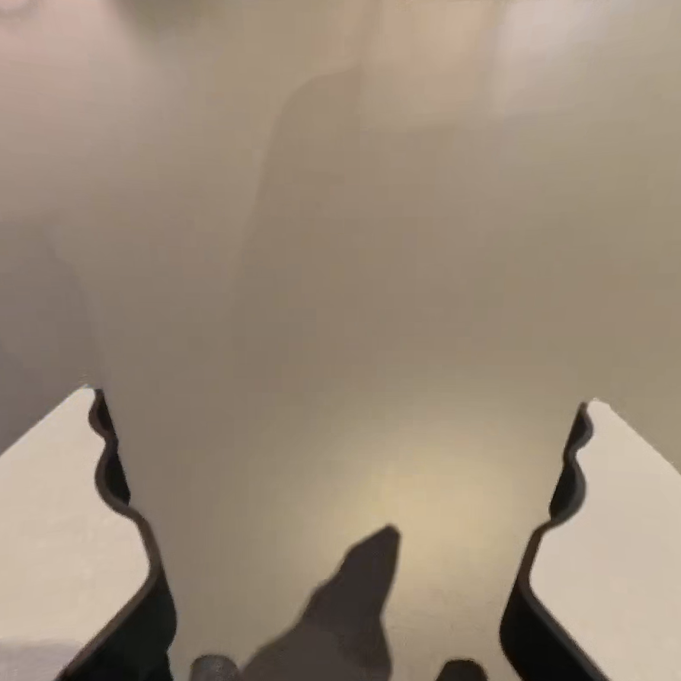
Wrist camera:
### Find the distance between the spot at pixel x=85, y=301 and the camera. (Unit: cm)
24 cm

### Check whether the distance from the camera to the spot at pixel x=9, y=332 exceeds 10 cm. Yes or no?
yes

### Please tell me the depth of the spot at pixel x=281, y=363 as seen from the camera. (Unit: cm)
24 cm

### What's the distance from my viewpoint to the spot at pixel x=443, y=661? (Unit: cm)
18 cm

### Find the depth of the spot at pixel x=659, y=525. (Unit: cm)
8 cm

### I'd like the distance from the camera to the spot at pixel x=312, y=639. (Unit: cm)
18 cm

